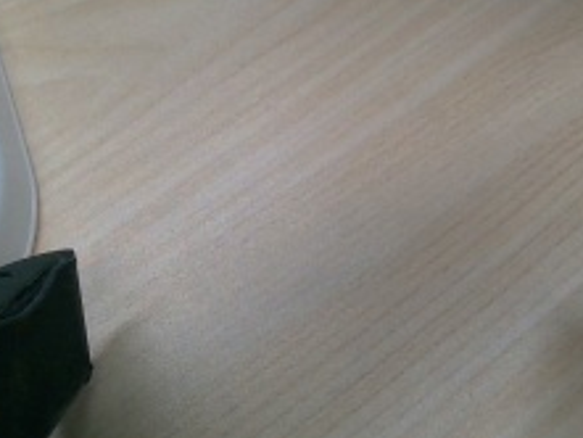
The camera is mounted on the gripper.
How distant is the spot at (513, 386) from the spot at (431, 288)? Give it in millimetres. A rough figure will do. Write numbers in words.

Twenty-two millimetres.

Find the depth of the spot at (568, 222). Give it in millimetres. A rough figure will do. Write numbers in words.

One hundred eleven millimetres.

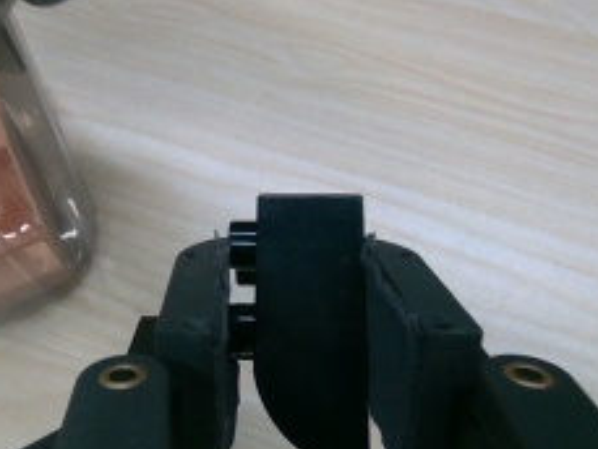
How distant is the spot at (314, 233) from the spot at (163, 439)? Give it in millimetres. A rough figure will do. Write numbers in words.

Fifty-four millimetres.

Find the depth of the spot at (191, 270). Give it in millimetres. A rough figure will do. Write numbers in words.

Ninety-two millimetres.

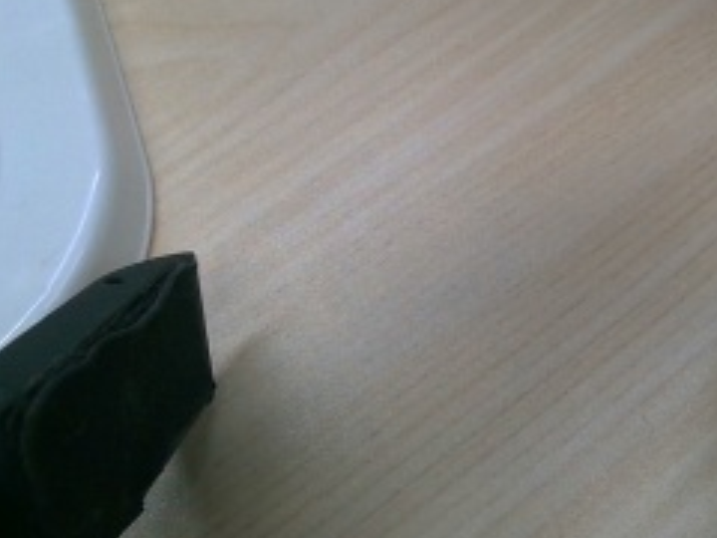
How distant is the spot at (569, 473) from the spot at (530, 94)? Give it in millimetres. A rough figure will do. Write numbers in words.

Seventy millimetres.

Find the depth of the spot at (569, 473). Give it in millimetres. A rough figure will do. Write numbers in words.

Ninety-three millimetres.

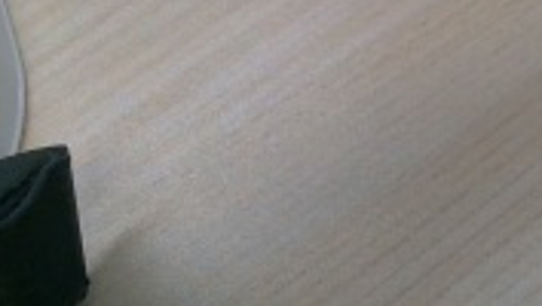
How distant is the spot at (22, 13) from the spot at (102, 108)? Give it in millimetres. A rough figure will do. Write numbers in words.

Twenty-seven millimetres.

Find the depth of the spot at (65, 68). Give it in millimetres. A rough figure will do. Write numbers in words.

One hundred twenty-three millimetres.

